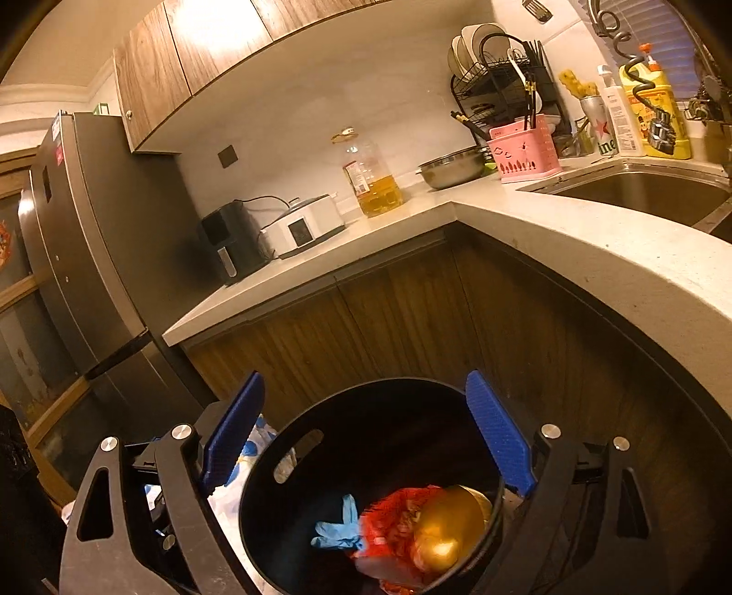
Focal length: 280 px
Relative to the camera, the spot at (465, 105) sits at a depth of 93.8 cm.
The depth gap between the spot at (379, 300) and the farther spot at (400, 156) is 34.7 cm.
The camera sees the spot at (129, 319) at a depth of 66.3 cm.
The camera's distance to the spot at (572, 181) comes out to 42.4 cm.
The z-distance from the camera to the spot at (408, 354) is 78.1 cm.
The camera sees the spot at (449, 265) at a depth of 67.7 cm.
